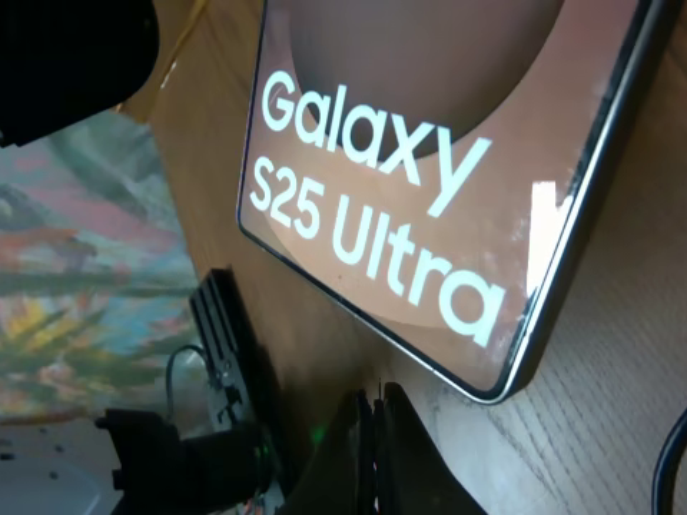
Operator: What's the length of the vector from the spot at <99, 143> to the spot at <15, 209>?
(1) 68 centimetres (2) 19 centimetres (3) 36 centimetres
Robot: (2)
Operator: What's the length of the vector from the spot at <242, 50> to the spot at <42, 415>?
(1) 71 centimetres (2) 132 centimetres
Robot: (2)
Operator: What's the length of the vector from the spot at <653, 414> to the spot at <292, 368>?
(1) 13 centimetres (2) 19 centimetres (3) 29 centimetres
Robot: (3)
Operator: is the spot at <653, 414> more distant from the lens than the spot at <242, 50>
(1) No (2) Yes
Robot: (1)
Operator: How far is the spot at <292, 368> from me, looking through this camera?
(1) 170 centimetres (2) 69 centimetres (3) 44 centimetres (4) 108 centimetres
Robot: (3)
